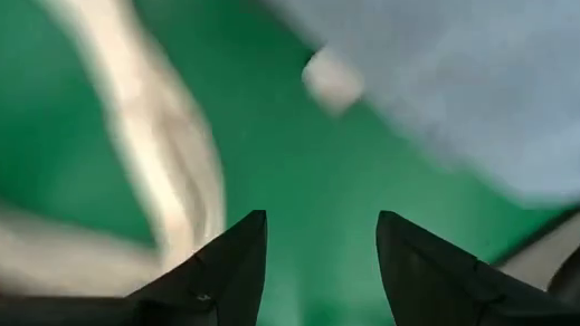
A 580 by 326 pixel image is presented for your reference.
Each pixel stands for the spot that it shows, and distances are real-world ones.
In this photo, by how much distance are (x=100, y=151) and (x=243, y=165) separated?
0.090 metres

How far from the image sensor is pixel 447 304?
67mm

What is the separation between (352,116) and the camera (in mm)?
238

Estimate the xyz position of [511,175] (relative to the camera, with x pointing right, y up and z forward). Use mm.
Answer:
(165, -10, 275)

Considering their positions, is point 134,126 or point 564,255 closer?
point 134,126

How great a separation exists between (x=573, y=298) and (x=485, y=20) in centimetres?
32.6

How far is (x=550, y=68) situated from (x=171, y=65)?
0.233 m

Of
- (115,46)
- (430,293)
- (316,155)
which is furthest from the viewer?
(316,155)

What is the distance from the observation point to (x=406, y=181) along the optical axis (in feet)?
0.892

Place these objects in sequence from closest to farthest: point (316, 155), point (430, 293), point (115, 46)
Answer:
1. point (430, 293)
2. point (115, 46)
3. point (316, 155)

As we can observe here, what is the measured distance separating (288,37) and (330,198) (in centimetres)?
12.1

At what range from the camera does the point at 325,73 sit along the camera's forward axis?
21.4 centimetres

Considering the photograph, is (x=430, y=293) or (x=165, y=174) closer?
(x=430, y=293)

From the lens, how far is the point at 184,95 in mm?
211

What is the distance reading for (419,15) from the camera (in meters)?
0.204

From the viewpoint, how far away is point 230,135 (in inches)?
9.08

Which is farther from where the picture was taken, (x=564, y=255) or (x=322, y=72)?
(x=564, y=255)

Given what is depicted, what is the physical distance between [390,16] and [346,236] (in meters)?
0.168

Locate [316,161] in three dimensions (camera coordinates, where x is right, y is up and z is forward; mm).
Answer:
(18, 1, 251)

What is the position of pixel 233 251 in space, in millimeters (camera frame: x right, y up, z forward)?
(-12, -19, 75)

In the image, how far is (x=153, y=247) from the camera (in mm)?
261

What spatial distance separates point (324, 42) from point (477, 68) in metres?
0.099

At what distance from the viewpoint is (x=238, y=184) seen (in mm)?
251
